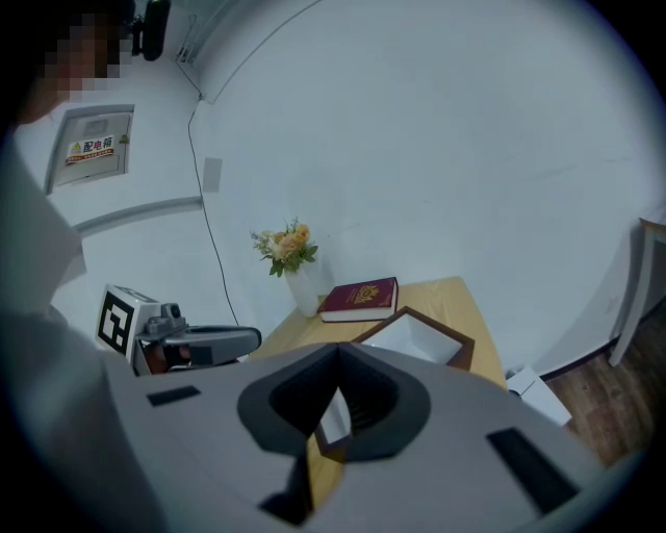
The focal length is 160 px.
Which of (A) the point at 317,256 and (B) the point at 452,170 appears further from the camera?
(A) the point at 317,256

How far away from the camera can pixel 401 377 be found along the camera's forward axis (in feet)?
0.18

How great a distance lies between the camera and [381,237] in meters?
0.47

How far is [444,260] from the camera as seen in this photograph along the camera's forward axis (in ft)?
1.31

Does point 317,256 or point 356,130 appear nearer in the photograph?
point 356,130

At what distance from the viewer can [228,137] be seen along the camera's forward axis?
2.037ft

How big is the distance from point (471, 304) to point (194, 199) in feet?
4.04

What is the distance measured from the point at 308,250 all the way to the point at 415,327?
0.34 meters

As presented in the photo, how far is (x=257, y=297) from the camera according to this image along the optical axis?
865 millimetres

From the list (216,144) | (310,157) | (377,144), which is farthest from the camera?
(216,144)

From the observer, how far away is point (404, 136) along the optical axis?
0.34 metres

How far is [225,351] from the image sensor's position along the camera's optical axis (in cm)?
13.2

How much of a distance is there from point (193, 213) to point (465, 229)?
1197 millimetres

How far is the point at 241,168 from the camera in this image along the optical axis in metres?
0.64

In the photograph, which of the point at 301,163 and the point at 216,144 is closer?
the point at 301,163

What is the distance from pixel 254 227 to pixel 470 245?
2.802ft

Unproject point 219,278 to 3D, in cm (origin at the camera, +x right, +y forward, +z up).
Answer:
(-65.9, 77.3, -8.0)

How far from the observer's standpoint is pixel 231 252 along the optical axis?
863mm

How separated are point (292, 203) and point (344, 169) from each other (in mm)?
237

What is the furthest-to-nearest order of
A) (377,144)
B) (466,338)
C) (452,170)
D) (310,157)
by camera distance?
(310,157)
(377,144)
(452,170)
(466,338)

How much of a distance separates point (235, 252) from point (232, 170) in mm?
463

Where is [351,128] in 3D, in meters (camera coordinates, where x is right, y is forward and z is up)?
(0.049, 0.390, 0.414)

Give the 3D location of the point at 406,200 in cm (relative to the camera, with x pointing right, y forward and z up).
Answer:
(19.8, 39.9, 17.8)
